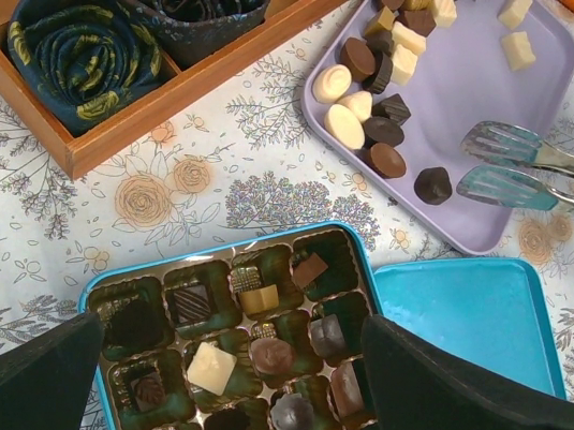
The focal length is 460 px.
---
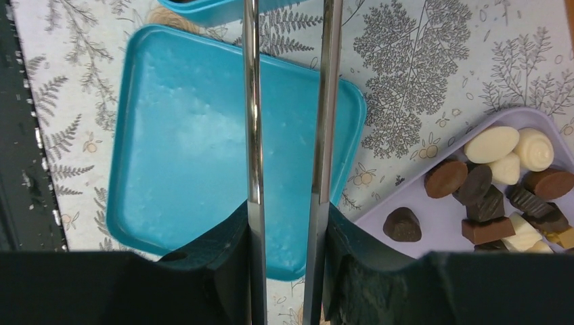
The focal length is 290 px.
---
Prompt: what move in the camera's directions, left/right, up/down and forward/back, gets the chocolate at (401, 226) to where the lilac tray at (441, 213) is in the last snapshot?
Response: 4.2 cm to the right, 1.0 cm up, 1.4 cm forward

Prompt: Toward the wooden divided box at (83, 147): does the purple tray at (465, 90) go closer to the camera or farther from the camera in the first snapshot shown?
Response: closer

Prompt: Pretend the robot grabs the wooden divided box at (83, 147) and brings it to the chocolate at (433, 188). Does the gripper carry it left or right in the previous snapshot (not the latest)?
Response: right

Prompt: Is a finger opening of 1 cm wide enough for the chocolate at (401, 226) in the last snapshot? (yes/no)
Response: no

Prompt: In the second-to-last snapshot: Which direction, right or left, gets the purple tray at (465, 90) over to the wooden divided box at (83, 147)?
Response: left

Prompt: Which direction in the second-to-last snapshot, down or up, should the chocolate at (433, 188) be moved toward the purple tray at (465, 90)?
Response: up

